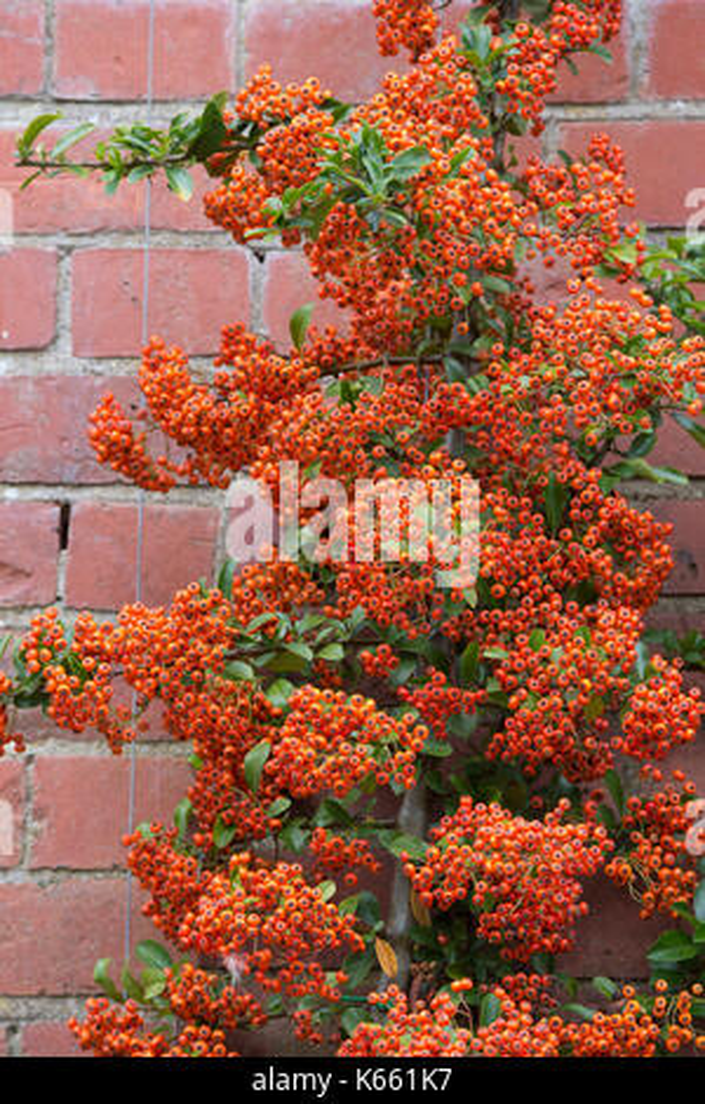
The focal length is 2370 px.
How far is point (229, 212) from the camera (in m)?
1.23
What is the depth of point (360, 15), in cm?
140.7
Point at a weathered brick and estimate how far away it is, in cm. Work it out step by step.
Location: (172, 299)
Opposite edges: (74, 308), (247, 287)
Apparent span = √((247 - 74)² + (308 - 287)²) = 174 px
Physical span ≈ 10.3 cm
Depth = focal length · physical span / apparent span = 2370 · 10.3 / 174 = 140.3 cm
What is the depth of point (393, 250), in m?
1.21
